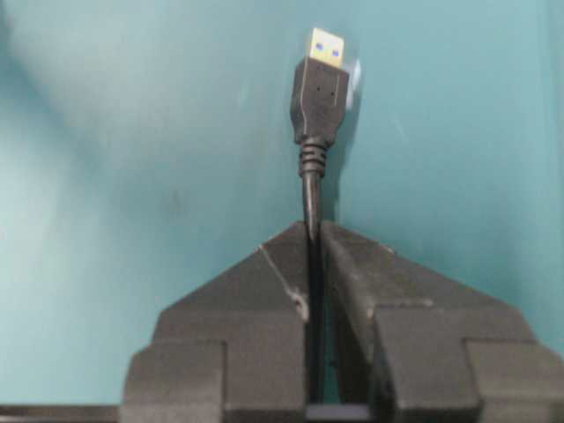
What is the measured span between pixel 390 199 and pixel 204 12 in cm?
8.0

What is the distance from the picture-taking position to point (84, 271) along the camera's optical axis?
0.149 meters

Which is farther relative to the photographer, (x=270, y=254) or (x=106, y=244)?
(x=106, y=244)

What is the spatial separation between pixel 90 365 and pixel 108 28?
98mm

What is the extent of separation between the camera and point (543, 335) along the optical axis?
150 mm

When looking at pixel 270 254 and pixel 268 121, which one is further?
pixel 268 121

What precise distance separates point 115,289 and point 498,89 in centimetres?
12.2

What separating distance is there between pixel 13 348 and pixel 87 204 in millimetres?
41

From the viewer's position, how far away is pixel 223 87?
165 mm

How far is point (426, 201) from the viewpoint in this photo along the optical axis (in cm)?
15.7

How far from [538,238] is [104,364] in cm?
12.0

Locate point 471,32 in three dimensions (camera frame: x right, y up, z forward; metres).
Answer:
(0.059, 0.057, 0.173)

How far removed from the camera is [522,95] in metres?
0.168

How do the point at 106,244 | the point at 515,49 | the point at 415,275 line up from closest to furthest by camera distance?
the point at 415,275
the point at 106,244
the point at 515,49

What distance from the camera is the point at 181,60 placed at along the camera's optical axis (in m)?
0.168

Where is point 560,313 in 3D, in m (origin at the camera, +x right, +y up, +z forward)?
(0.075, -0.025, 0.152)

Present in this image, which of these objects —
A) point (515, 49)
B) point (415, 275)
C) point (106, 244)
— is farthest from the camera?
point (515, 49)

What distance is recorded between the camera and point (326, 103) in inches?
6.43

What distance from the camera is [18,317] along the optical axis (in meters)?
0.147

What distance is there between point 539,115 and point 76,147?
0.437ft

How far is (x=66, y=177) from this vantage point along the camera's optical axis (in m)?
0.157

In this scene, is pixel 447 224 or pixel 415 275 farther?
pixel 447 224

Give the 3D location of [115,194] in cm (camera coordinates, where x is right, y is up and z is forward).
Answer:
(-4.4, 0.7, 15.5)
